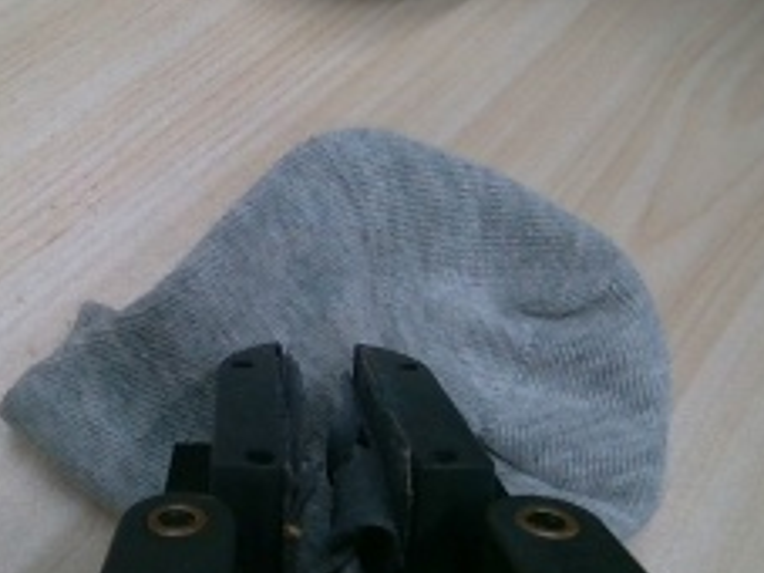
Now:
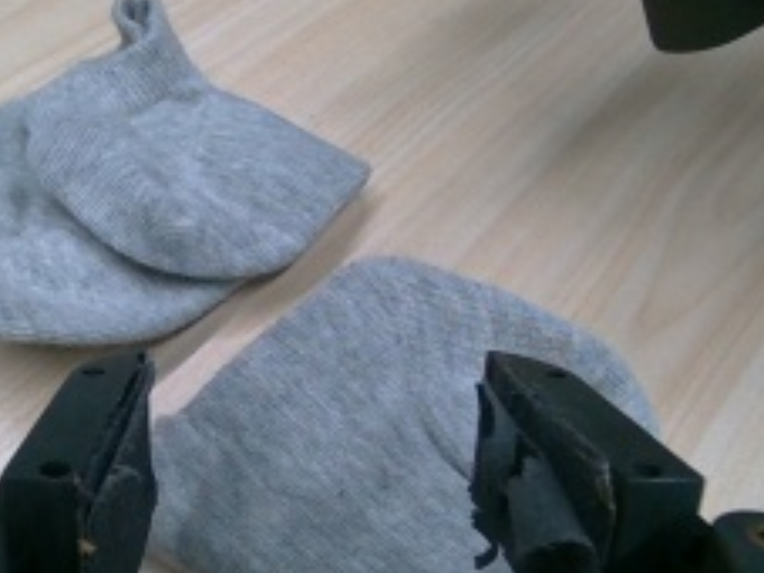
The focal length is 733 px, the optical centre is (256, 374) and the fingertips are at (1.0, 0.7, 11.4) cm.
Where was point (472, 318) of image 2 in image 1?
[457, 210]
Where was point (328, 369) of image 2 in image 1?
[274, 280]
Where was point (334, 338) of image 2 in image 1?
[283, 240]
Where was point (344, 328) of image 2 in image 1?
[296, 227]
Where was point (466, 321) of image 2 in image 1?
[449, 214]
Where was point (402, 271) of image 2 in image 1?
[373, 149]
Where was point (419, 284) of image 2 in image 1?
[393, 166]
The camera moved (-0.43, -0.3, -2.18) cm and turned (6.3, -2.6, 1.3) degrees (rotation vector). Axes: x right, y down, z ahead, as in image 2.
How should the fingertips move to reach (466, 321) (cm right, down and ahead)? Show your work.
Same point in image 1: (449, 214)
Lens distortion: small
With the camera's turn undone = (449, 214) rotated by (-6.3, 2.6, -1.3) degrees = (478, 291)
Parallax in y = 291 - 321 = -30 px
Pixels from centre = 291 - 374 = -83 px
Depth = (focal length × move down - pixels from centre × move ahead) / parallax = (733 × (-0.3) - (-83) × (-2.18)) / (-30) = (-219.9 - 180.94) / (-30) = -400.84 / (-30) = 13.4 cm
Right of the camera = (x - centre x) × depth / focal length = (466 - 256) × 13.4 / 733 = 3.8 cm
Down from the camera = (y - centre y) × depth / focal length = (321 - 374) × 13.4 / 733 = -1.0 cm
Offset = (right, down, depth) - fingertips = (3.8, -1.0, 13.4) - (1.0, 0.7, 11.4) = (2.8, -1.7, 2.0) cm
Between the fingers? no
